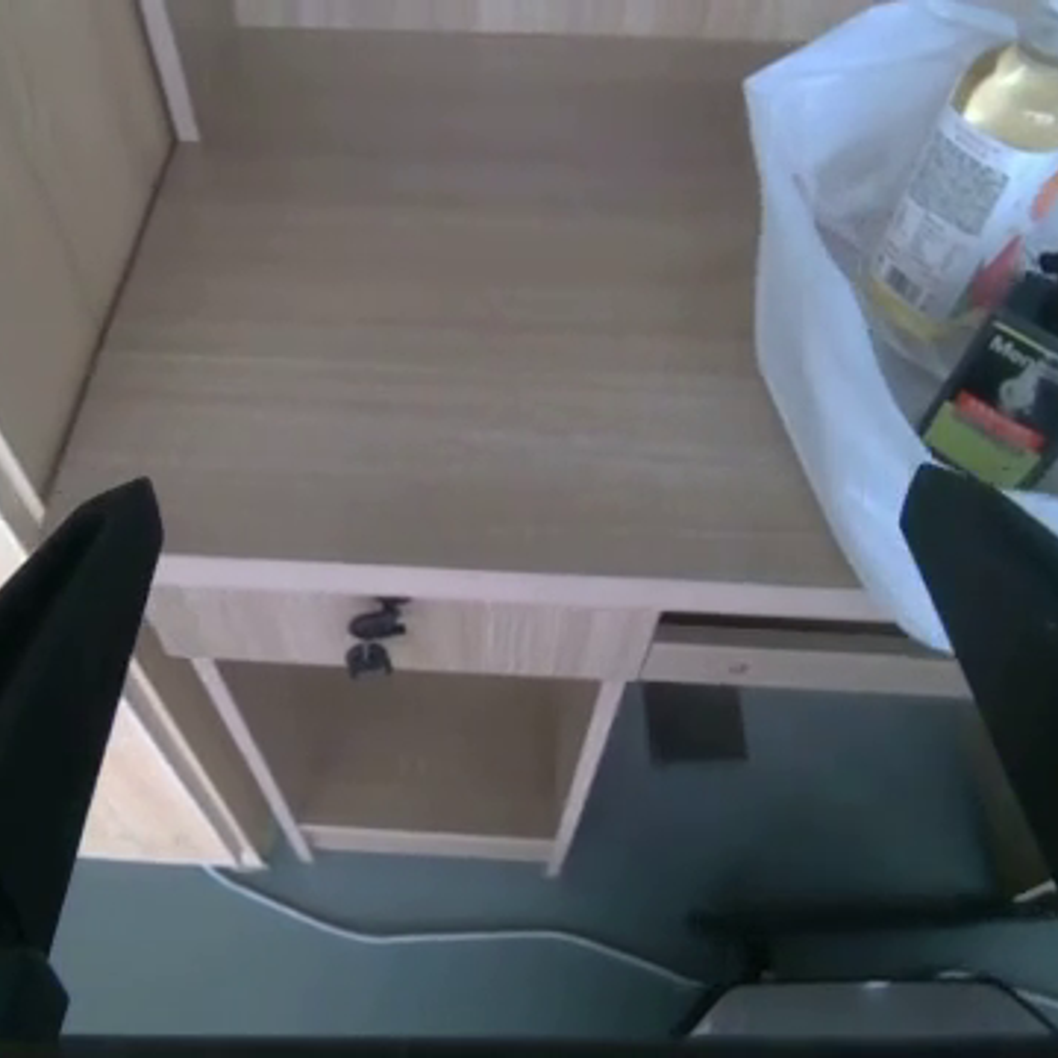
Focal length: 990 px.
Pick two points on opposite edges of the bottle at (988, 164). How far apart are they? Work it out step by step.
Real size ~ 6.9 cm
Endpoints: (933, 136), (1055, 199)
Size in the image = sqrt((1055 - 933)**2 + (199 - 136)**2) = 137 px
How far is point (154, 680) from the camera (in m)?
0.682
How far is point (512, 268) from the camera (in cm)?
58.3
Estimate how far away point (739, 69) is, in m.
0.699
